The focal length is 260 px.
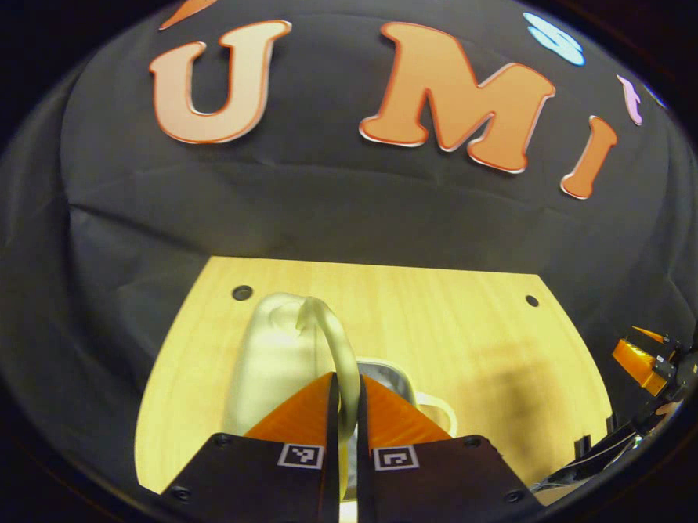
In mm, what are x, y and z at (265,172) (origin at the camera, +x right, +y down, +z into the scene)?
(-155, -191, 427)

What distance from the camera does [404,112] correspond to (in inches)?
12.64

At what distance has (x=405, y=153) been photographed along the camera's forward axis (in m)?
0.395

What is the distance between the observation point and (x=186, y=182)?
438 millimetres

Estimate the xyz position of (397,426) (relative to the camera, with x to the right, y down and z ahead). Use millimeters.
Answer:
(21, 81, 85)

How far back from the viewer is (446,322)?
0.587 meters

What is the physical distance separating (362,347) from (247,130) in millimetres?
546

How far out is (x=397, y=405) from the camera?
103mm

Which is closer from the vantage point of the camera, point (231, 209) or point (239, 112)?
point (239, 112)

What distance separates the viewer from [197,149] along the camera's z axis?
1.247 ft

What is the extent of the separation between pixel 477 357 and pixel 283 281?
0.539 meters

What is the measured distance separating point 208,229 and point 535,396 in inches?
34.60

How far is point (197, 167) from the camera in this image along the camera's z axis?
0.410 metres

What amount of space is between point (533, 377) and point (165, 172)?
0.971 meters

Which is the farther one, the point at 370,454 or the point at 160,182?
the point at 160,182

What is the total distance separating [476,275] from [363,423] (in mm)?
749

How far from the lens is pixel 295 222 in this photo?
53.8 cm

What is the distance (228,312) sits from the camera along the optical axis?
0.541 meters

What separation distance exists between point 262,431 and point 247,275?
2.058ft

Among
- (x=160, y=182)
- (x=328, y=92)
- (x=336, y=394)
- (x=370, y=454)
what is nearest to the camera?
(x=370, y=454)

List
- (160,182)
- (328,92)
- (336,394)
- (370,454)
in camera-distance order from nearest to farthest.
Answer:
(370,454) → (336,394) → (328,92) → (160,182)

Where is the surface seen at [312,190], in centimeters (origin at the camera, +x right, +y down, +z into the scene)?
(-7.1, -15.6, 46.5)

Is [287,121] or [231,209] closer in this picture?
[287,121]
